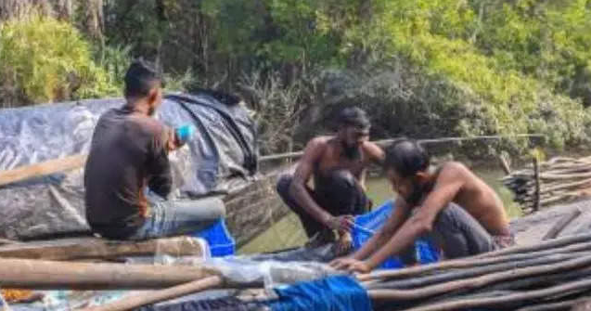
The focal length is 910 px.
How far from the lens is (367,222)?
5.98m

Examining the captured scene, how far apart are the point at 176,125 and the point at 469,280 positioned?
3947 mm

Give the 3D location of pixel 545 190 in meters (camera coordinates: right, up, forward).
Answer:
(3.06, -0.43, 11.21)

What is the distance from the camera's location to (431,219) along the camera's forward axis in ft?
14.3

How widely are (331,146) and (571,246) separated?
80.5 inches

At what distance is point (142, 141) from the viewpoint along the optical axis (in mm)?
4952

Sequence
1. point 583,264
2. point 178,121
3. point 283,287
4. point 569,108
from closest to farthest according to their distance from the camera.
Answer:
point 283,287 → point 583,264 → point 178,121 → point 569,108

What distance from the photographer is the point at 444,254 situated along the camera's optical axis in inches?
184

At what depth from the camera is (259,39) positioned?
19.2 metres

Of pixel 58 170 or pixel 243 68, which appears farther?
pixel 243 68

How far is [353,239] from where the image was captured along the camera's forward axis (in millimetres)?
5675

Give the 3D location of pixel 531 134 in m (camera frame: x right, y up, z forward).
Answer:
(4.98, 0.45, 19.33)

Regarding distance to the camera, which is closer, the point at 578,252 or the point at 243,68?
the point at 578,252

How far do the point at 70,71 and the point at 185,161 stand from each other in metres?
6.73

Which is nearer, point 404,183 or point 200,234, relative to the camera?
point 404,183

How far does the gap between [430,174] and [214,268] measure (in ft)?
4.71

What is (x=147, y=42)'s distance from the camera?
20.1 metres

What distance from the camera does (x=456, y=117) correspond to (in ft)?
61.8

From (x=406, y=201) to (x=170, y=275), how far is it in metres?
1.55

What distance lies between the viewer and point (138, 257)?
5073mm

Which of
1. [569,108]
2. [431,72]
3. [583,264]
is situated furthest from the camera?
[569,108]

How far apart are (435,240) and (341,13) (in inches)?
531

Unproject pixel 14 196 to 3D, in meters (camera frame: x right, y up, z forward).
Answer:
(-1.97, -0.29, 6.41)
